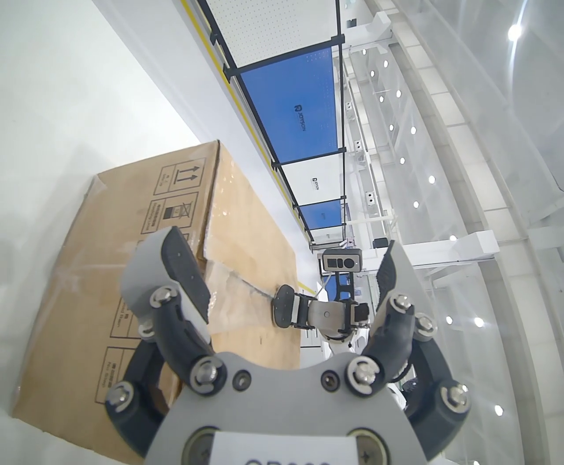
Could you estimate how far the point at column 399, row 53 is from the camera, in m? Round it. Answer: Maybe 5.60 m.
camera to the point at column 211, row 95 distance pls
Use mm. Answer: 1632 mm or so.
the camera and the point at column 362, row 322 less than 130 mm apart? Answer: No
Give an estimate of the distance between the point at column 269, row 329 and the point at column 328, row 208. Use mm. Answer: About 3918 mm apart.
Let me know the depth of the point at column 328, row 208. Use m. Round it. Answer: I'd say 4.06 m.
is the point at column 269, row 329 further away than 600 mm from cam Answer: No
